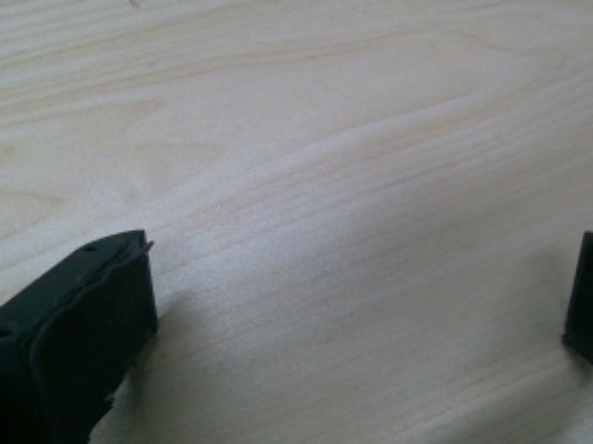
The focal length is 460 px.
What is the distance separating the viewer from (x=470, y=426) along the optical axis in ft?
0.29

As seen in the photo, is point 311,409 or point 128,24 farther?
point 128,24

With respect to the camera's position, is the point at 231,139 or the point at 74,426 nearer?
the point at 74,426

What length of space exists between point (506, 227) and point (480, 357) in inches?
1.29

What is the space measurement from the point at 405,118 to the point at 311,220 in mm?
41

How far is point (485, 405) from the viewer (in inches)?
3.57

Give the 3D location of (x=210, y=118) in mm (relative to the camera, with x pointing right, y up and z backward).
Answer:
(-23, 29, -128)

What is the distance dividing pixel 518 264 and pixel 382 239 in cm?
3.2

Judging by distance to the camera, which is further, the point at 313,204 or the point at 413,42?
the point at 413,42

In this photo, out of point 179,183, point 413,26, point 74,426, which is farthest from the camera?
point 413,26

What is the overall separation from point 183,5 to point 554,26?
4.66 inches

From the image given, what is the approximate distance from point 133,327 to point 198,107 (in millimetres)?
70

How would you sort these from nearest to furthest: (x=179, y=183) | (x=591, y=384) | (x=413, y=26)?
(x=591, y=384) → (x=179, y=183) → (x=413, y=26)

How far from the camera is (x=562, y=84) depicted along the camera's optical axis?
0.13 m

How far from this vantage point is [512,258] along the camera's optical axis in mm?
104

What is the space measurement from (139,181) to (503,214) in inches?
3.64

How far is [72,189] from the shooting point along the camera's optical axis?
11.9 cm

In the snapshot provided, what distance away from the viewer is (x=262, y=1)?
15.0cm

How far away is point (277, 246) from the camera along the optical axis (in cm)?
10.9

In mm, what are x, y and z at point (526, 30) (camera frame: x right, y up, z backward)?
(72, 60, -138)

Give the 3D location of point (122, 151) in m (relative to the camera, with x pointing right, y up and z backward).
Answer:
(-0.046, 0.019, -0.124)

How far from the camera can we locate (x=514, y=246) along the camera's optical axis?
0.11m

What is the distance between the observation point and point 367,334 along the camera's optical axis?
0.323 ft
